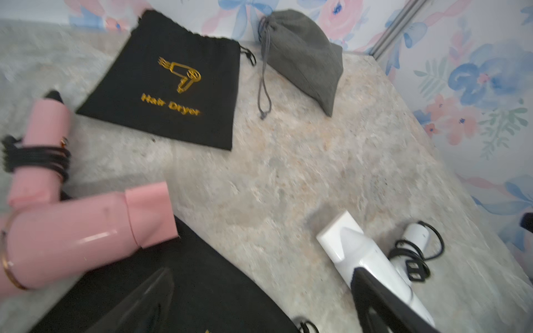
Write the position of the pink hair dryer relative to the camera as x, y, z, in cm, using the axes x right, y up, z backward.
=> (-17.0, -5.5, -15.6)
